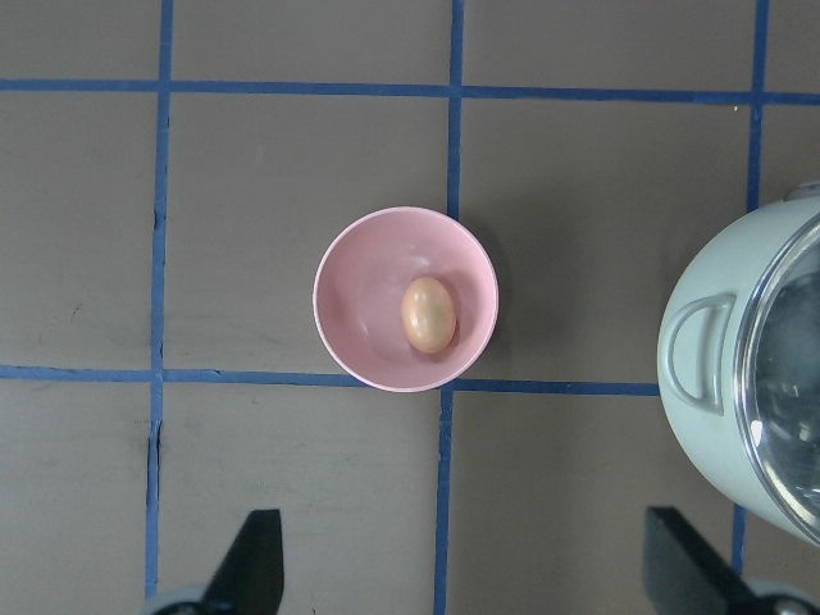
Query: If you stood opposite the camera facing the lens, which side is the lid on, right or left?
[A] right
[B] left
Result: B
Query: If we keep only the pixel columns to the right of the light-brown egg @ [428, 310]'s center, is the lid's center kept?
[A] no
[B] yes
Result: B
